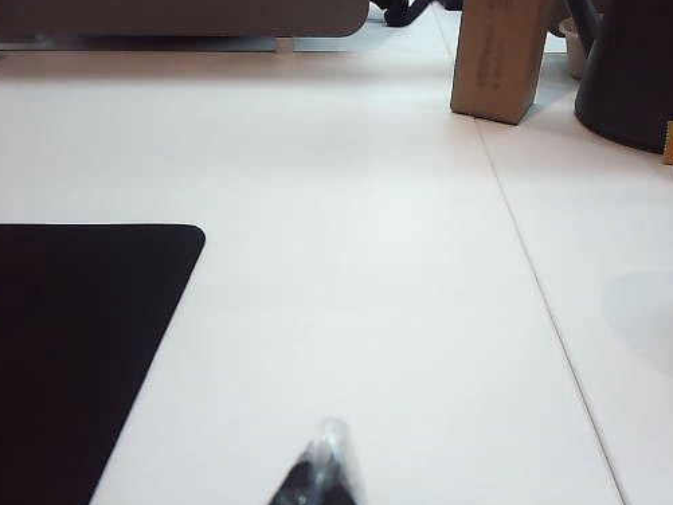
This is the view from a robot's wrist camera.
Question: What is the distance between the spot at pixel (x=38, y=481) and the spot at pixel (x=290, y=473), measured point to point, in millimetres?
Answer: approx. 100mm

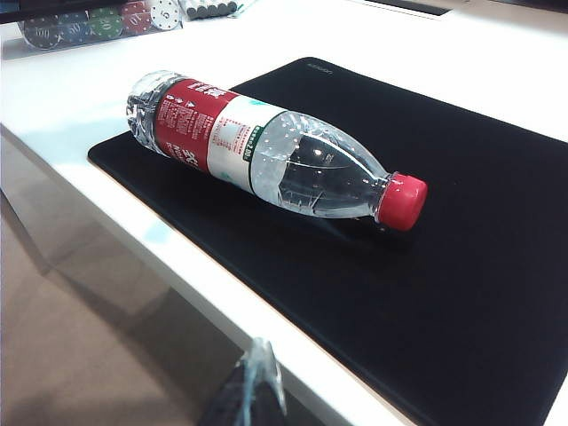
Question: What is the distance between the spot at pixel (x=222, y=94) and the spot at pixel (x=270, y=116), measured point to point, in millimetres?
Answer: approx. 44mm

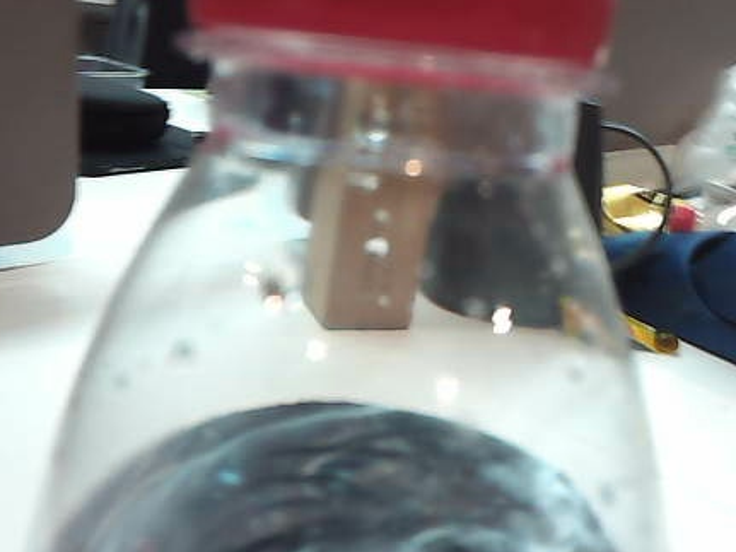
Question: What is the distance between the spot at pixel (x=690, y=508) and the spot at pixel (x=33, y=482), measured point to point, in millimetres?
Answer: approx. 308mm

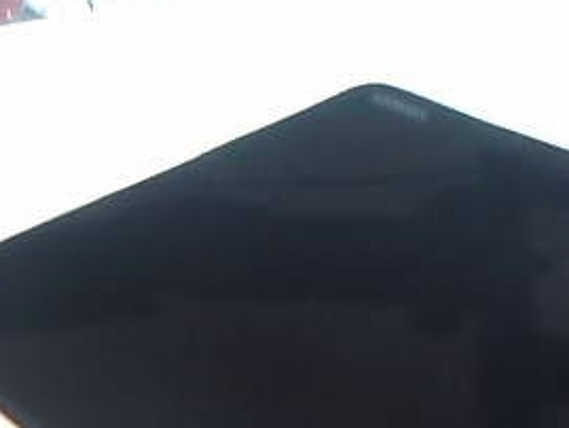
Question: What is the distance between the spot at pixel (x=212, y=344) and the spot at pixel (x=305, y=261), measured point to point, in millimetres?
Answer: approx. 62mm

